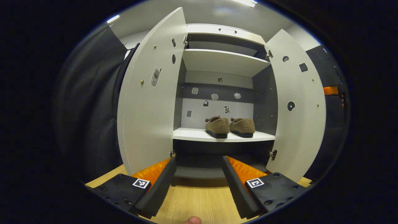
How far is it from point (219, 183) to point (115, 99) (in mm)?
1112

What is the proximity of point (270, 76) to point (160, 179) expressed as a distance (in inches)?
26.23

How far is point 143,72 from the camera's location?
0.488 feet

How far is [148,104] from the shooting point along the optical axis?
0.188 metres

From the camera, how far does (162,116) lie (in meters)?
0.264

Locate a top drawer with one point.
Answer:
(227, 31)

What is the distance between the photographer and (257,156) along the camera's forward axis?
0.514 metres

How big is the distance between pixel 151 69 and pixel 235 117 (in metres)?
0.618

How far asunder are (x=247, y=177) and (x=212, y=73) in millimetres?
699

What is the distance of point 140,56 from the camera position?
122mm

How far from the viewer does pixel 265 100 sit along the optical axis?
50.6 cm

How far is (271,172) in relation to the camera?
31.6 cm

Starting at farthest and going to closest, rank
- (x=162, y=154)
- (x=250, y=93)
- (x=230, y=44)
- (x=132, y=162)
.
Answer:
(x=250, y=93) > (x=230, y=44) > (x=162, y=154) > (x=132, y=162)

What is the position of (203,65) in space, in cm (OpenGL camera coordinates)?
(3.2, 34.4, -56.8)

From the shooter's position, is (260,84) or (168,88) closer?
(168,88)

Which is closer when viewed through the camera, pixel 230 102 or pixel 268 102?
pixel 268 102

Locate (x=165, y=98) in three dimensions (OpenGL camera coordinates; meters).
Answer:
(-0.097, 0.050, -0.282)

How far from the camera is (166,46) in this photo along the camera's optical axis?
0.207 metres
